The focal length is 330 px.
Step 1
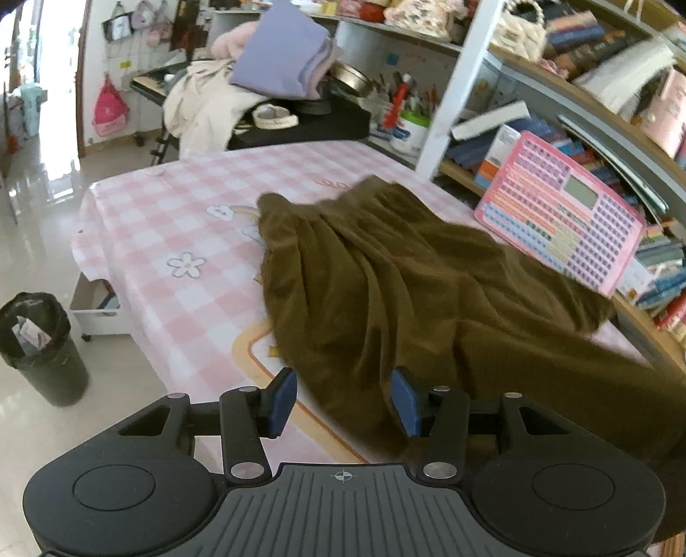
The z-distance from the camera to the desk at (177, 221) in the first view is 33.3 cm.
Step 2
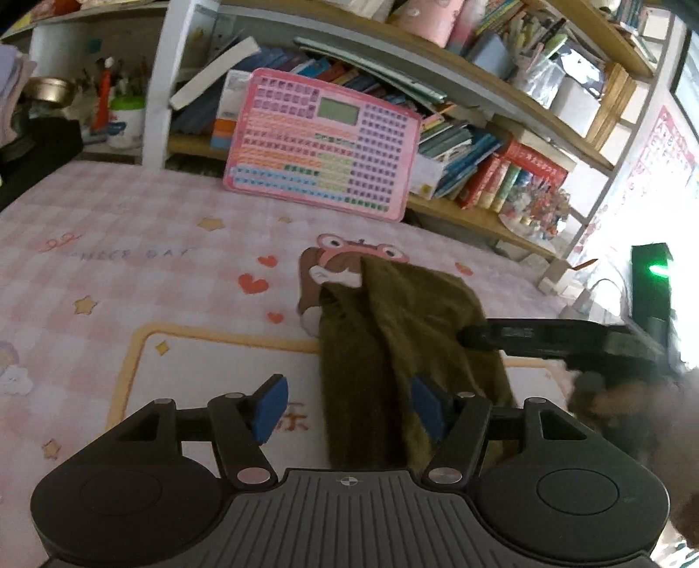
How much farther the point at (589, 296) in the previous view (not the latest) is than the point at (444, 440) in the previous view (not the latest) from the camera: 32.6 cm.
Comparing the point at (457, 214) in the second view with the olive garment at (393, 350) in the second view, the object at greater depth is the point at (457, 214) in the second view.
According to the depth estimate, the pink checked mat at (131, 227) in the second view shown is 32.6 cm from the camera.
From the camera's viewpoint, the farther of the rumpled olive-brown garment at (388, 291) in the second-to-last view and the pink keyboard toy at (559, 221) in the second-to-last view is the pink keyboard toy.
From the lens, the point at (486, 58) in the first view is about 49.6 cm away.
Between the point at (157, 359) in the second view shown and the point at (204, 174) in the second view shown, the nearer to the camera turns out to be the point at (157, 359) in the second view shown.
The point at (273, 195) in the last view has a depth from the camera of 48.6 cm.
